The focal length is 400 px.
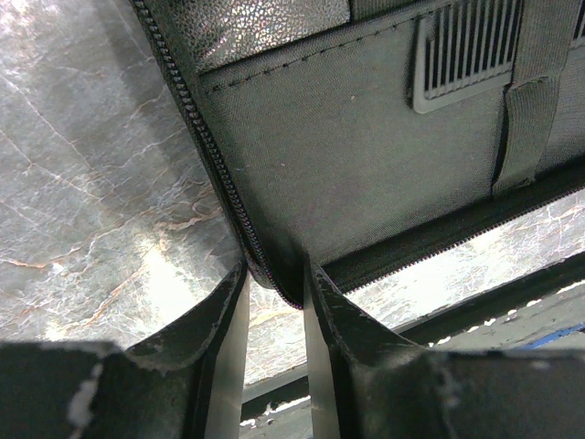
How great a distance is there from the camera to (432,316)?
9.06 inches

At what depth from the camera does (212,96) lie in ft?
0.331

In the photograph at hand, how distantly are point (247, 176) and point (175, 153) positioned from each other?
22mm

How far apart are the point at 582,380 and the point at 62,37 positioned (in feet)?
0.351

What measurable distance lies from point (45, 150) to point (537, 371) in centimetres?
11.1

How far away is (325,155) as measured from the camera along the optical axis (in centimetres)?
12.3

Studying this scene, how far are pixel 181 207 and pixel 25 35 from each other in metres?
0.059

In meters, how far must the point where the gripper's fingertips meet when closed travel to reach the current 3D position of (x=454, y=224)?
0.074

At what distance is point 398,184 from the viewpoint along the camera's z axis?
14.1 cm

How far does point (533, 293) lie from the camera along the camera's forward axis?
0.834 ft

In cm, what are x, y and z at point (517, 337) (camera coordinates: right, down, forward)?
(15.9, 8.4, 28.2)

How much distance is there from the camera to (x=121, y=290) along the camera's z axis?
0.135 m

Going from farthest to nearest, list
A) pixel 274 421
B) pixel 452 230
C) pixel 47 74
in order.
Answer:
pixel 274 421, pixel 452 230, pixel 47 74

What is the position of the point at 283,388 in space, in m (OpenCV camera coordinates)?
(-0.005, 0.096, 0.224)

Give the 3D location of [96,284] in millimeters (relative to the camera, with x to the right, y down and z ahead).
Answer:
(-66, 22, 130)

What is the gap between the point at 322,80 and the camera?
0.354ft

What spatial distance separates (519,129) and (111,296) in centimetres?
15.5

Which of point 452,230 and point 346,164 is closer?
point 346,164

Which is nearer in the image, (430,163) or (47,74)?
(47,74)

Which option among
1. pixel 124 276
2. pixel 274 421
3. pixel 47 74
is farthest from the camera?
pixel 274 421

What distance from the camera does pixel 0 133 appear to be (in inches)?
3.68

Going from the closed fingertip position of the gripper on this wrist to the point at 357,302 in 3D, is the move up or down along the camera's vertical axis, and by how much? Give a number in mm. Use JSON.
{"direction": "down", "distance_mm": 20}

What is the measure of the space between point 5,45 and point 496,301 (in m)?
0.266

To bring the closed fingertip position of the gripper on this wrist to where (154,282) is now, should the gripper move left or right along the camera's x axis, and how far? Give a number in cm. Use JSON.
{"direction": "left", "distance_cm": 4.3}

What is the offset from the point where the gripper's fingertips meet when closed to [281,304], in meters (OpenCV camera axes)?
(0.002, 0.017, 0.021)

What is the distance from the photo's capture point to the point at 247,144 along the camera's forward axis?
0.368 ft
